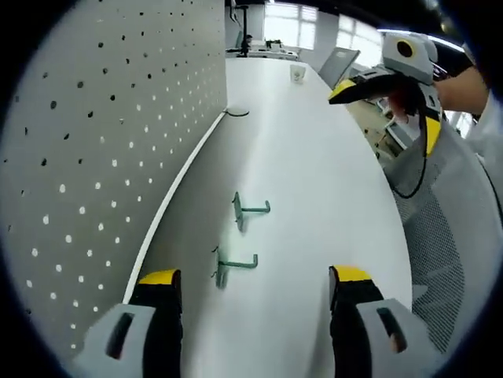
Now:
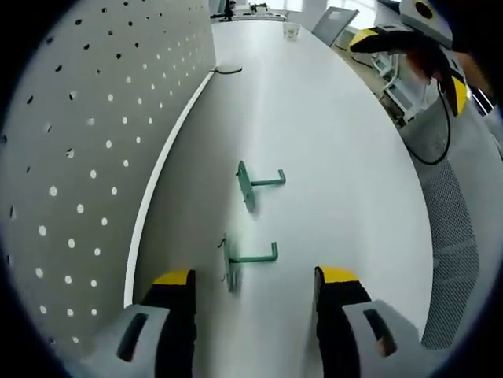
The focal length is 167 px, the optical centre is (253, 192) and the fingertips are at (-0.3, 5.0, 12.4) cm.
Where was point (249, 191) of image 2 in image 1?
[240, 215]
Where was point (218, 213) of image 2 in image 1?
[215, 227]
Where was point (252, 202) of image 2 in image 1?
[241, 223]
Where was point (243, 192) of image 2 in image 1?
[235, 214]
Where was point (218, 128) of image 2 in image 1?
[222, 165]
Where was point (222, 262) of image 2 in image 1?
[214, 262]
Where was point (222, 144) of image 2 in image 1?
[224, 177]
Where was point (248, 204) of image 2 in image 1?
[239, 224]
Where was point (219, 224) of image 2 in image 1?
[215, 236]
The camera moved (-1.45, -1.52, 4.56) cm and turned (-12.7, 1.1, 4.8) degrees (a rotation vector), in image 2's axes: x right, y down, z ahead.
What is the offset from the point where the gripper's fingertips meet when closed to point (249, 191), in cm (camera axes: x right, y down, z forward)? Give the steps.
Match in image 1: (240, 215)
Lens distortion: small
Corrected for the turn = (240, 215) rotated by (12.7, -1.1, -4.8) degrees = (237, 179)
Disparity in x = 237 - 249 = -12 px
Pixels from centre = 237 - 253 = -16 px
Depth = (focal length * move right - pixels from centre * move ahead) / disparity = (167 * (-1.45) - (-16) * 4.56) / (-12) = (-242.15 - (-72.96)) / (-12) = -169.19 / (-12) = 14.1 cm
Right of the camera = (x - centre x) * depth / focal length = (249 - 253) * 14.1 / 167 = -0.3 cm
Down from the camera = (y - centre y) * depth / focal length = (191 - 192) * 14.1 / 167 = -0.1 cm
From the fingertips = (right, down, depth) - fingertips = (-0.3, -0.1, 14.1) - (-0.3, 5.0, 12.4) = (0.0, -5.1, 1.7) cm
Between the fingers? no
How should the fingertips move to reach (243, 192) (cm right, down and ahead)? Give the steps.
Match in image 1: (235, 214)
Lens distortion: small
Corrected for the turn = (235, 214) rotated by (12.7, -1.1, -4.8) degrees = (232, 178)
Disparity in y = 178 - 192 = -14 px
Pixels from centre = 178 - 192 = -14 px
Depth = (focal length * move down - pixels from centre * move ahead) / disparity = (167 * (-1.52) - (-14) * 4.56) / (-14) = (-253.84 - (-63.84)) / (-14) = -190 / (-14) = 13.6 cm
Right of the camera = (x - centre x) * depth / focal length = (243 - 253) * 13.6 / 167 = -0.8 cm
Down from the camera = (y - centre y) * depth / focal length = (192 - 192) * 13.6 / 167 = 0.0 cm
From the fingertips = (right, down, depth) - fingertips = (-0.8, 0.0, 13.6) - (-0.3, 5.0, 12.4) = (-0.5, -5.0, 1.2) cm
Between the fingers? no
